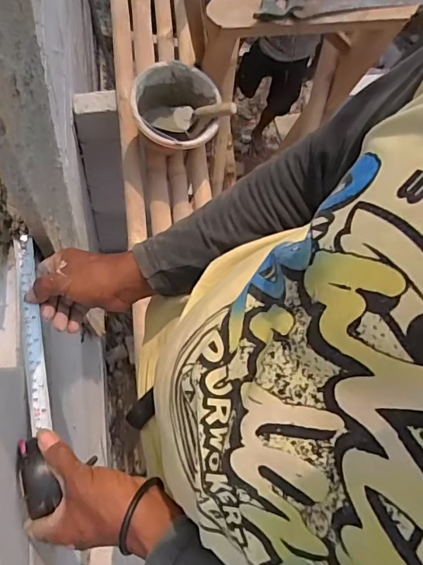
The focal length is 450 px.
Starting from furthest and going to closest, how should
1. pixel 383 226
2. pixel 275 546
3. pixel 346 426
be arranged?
pixel 275 546, pixel 346 426, pixel 383 226

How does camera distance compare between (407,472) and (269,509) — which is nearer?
(407,472)

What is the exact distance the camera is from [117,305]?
0.479 meters

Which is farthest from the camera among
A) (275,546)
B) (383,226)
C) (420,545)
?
(275,546)

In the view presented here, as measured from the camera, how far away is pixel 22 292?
0.484 meters

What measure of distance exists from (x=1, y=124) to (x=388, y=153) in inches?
9.23

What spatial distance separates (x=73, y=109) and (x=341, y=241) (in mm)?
1511

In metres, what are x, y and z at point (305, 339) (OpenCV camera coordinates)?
(0.041, 0.026, 0.226)

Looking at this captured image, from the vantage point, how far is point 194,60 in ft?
5.010

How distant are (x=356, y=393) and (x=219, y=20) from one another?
1214 millimetres

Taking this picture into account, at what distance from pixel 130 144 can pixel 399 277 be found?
1.303 meters

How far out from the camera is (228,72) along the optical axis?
4.733 ft

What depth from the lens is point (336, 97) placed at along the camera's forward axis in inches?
67.05

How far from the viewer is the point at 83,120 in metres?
1.499

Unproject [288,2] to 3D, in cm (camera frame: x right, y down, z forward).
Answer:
(18.8, -73.1, 119.8)

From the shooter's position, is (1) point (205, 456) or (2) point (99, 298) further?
(2) point (99, 298)

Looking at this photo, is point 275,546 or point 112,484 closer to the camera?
point 275,546

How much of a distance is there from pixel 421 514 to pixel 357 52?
1632mm

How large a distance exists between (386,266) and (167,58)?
5.339ft

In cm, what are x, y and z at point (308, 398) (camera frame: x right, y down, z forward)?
(4.4, 5.5, 23.2)

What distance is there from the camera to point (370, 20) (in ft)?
4.225

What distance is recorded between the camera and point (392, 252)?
191mm

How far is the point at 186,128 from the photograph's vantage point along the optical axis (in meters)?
1.373
